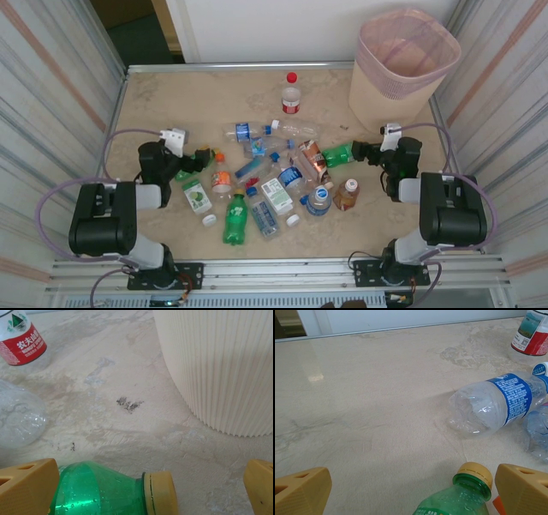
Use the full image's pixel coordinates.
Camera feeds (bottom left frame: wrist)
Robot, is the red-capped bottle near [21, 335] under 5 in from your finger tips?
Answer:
nope
